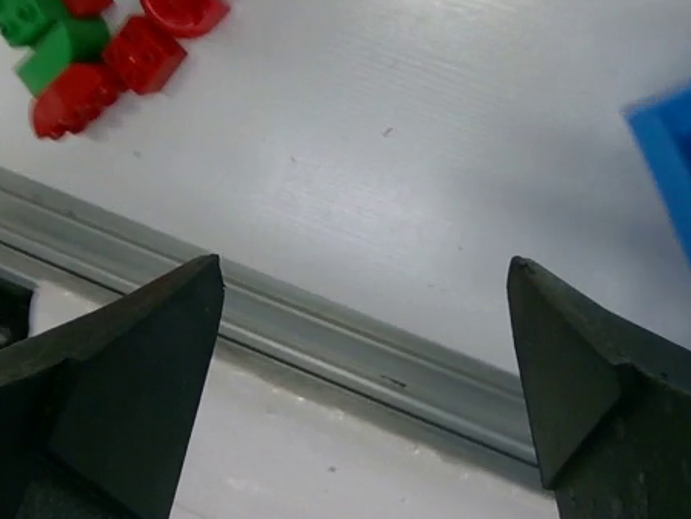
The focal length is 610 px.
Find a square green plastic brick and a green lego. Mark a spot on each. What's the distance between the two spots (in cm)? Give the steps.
Square green plastic brick: pixel (76, 40), depth ≈ 32.6 cm
Green lego: pixel (22, 2), depth ≈ 31.5 cm
Difference across the image ≈ 2.9 cm
Depth difference = 32.6 - 31.5 = 1.1 cm
Distance = sqrt(difference across the image^2 + depth difference^2) = sqrt(2.9^2 + 1.1^2) = 3.1 cm
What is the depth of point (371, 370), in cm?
36.9
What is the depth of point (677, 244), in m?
0.292
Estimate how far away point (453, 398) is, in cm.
35.8
